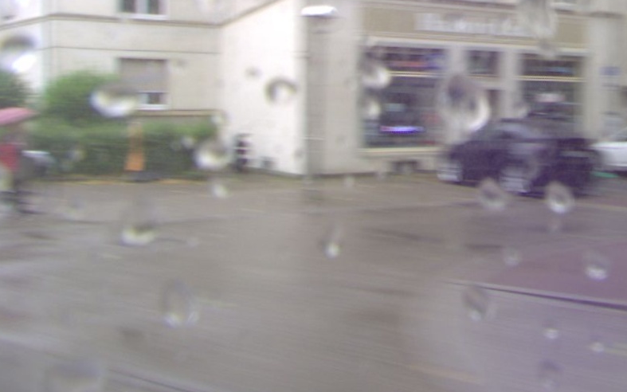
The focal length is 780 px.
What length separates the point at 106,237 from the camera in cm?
1106

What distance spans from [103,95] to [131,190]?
17.3ft

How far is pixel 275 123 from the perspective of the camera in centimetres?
2318

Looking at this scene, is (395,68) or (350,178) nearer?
(350,178)

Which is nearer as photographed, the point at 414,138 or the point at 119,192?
the point at 119,192

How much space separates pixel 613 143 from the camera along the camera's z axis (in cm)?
2082

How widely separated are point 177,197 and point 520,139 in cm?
701

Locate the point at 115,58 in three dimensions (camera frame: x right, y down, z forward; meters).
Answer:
(-6.45, -4.50, 28.09)

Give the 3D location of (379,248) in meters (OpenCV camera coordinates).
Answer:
(0.79, 0.60, 9.39)

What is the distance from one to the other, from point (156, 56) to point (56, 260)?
66.1ft

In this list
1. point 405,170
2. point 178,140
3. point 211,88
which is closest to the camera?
point 178,140

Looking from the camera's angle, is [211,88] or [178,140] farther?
[211,88]

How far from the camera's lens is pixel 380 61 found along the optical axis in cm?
2167

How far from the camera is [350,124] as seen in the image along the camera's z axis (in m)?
21.3

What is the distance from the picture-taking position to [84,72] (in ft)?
74.0

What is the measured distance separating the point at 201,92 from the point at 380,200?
48.6ft

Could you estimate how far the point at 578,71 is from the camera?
78.6 feet

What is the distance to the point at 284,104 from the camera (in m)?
22.2

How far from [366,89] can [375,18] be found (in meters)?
1.89

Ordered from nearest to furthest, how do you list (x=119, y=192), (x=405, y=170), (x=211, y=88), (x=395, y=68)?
(x=119, y=192), (x=405, y=170), (x=395, y=68), (x=211, y=88)

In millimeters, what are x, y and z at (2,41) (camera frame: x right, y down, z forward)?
(-10814, -5444, 30769)

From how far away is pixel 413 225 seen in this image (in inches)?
443

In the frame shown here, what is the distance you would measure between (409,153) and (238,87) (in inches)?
297
